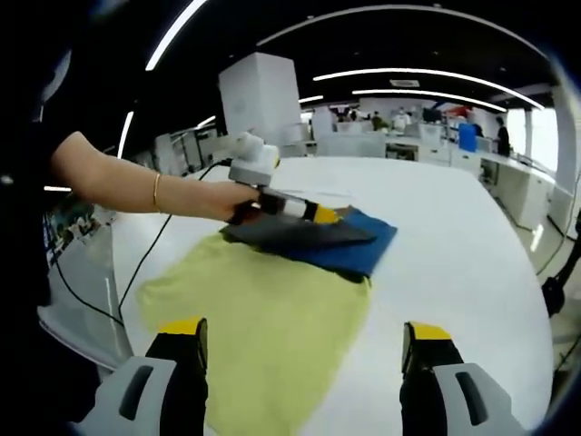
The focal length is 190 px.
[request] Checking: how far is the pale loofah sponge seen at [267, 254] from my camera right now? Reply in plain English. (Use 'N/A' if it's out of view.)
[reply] N/A
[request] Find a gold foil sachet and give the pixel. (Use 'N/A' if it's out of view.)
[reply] N/A
[request] Any garment in view? True or false?
[reply] true
[request] How far is the worktop seen at [454, 264] from where the picture was taken? Reply in plain English. (Use 'N/A' if it's out of view.)
[reply] Approximately 22.2 centimeters.
